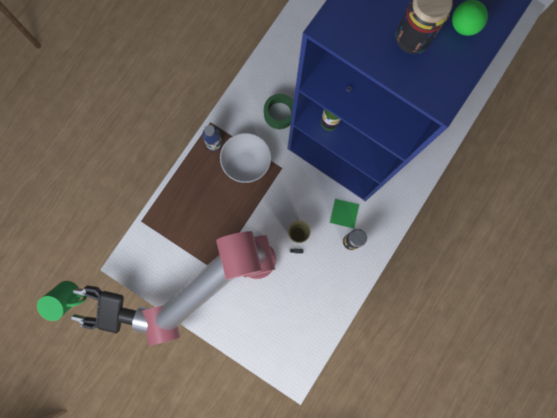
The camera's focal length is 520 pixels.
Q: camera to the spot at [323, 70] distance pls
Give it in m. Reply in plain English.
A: From where the picture was taken, the spot at [323, 70] is about 1.16 meters away.
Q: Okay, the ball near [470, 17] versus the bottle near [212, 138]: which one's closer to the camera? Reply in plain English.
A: Depth-wise, of the ball near [470, 17] and the bottle near [212, 138], the nearer is the ball.
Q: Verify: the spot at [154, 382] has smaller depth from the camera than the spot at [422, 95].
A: no
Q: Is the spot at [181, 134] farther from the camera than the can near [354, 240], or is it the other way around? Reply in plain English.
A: Between the spot at [181, 134] and the can near [354, 240], the one lying at greater depth is the spot at [181, 134].
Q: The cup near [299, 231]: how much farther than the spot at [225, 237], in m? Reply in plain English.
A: The cup near [299, 231] is farther from the camera than the spot at [225, 237] by 0.41 meters.
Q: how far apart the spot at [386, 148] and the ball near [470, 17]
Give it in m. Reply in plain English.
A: In the real scene, the spot at [386, 148] and the ball near [470, 17] are separated by 0.35 meters, point to point.
